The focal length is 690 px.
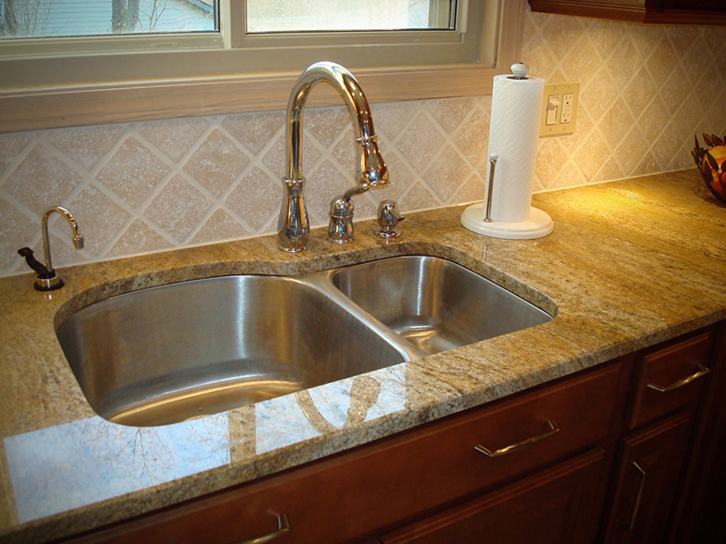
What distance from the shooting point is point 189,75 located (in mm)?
1287

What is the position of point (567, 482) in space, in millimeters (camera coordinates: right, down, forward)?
(328, 338, 1113)

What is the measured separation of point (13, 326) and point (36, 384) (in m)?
0.19

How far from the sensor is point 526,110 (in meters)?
1.38

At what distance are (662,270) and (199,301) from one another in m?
0.86

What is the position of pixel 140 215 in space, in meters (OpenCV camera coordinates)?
(-0.41, -0.10, 1.28)

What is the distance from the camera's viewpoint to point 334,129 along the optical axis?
4.63ft

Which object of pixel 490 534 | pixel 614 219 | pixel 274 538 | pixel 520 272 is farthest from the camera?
pixel 614 219

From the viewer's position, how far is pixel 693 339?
3.87 feet

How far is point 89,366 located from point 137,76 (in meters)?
0.52

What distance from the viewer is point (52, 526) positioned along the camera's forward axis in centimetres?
67

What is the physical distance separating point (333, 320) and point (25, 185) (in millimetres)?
565

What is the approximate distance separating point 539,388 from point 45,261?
827mm

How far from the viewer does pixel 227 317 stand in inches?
51.5

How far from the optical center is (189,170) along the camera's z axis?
4.25 ft

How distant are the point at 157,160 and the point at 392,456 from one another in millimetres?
709

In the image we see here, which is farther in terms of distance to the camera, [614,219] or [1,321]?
[614,219]

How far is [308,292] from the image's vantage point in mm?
1259

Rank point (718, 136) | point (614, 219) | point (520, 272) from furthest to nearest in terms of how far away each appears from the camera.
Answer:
point (718, 136), point (614, 219), point (520, 272)

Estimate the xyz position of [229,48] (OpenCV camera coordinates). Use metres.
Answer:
(-0.25, -0.42, 1.31)

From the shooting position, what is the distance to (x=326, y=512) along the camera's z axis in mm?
861

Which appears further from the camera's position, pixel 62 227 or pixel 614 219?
pixel 614 219

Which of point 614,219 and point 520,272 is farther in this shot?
point 614,219
